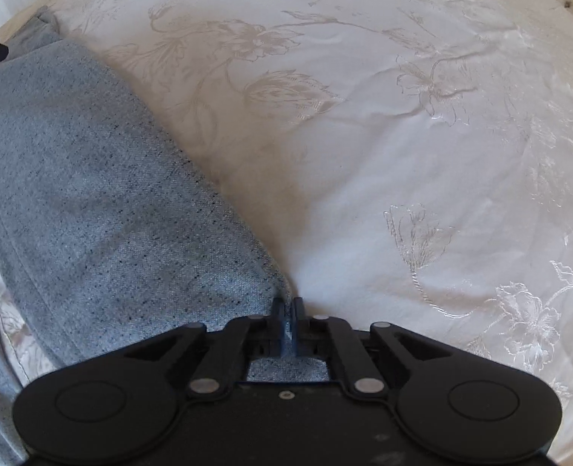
Where along the depth axis is point column 274, row 412, counting from the camera? [cm]

4.9

Compute the depth of point column 295, row 219 in camera coordinates. [cm]

18.3

What is the range offset of point column 433, row 22 behind point column 347, row 169? [cm]

8.0

In this image, which is closer: point column 314, row 276 or point column 341, row 40?

point column 314, row 276

the depth at point column 445, row 420? [cm]

4.1

